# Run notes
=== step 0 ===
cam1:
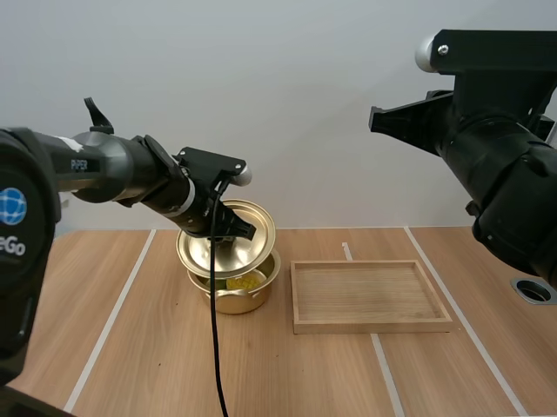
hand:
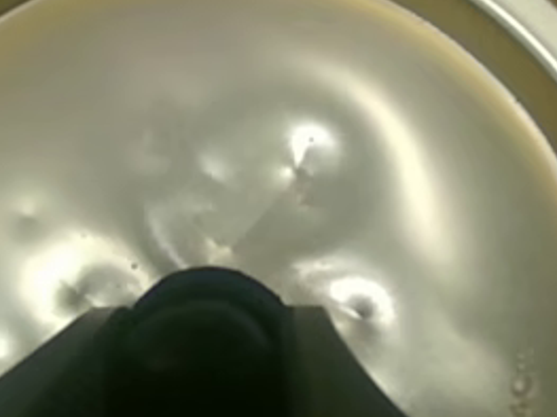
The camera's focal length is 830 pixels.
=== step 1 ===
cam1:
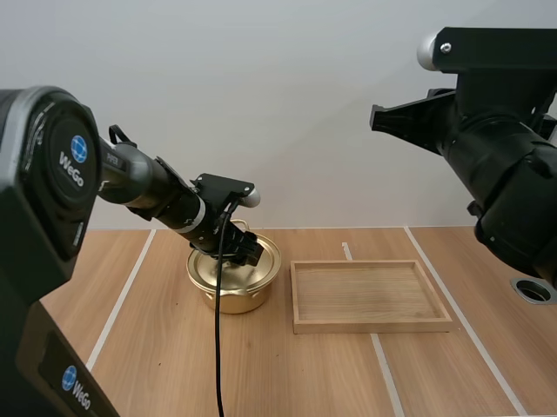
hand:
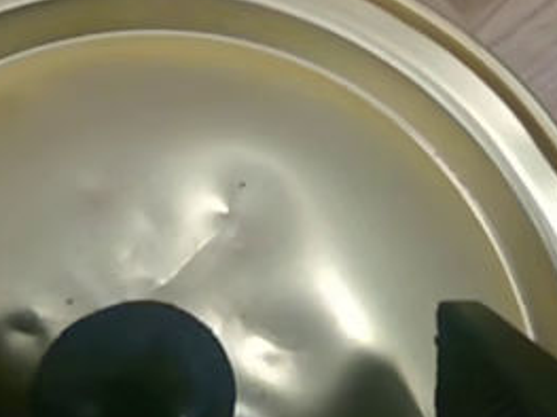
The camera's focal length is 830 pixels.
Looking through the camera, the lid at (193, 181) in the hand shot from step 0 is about 15 cm away.
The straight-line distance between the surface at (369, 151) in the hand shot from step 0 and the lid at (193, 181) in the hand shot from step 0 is 3 cm.
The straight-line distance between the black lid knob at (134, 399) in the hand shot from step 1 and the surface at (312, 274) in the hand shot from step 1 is 4 cm.
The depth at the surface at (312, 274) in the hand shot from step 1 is 14 cm.
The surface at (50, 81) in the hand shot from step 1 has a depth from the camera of 15 cm.
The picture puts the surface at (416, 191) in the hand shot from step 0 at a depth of 15 cm.
